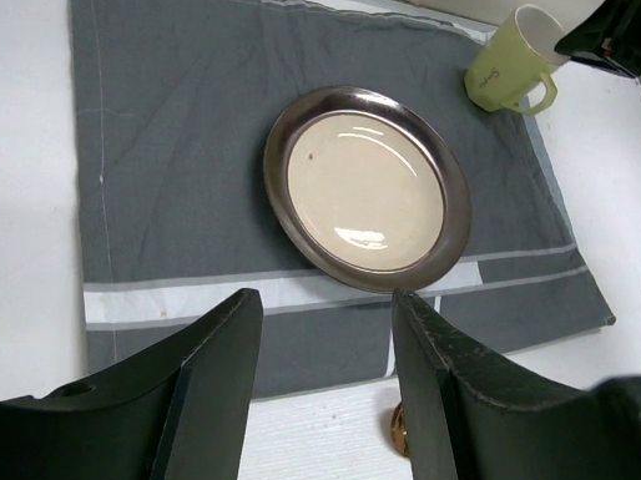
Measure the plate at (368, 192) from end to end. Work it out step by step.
True size: about 22.0 cm
Opposite edges: (285, 109), (448, 271)
Size in the image = sqrt((448 - 285)^2 + (271 - 109)^2) = 230 px
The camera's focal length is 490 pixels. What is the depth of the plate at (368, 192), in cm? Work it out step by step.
Distance = focal length * true size / size in the image = 490 * 22.0 / 230 = 46.9 cm
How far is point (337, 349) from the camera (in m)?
0.42
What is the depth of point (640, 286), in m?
0.62
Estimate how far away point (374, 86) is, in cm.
54.7
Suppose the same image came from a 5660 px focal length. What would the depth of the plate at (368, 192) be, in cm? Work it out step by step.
Distance = focal length * true size / size in the image = 5660 * 22.0 / 230 = 541.4 cm
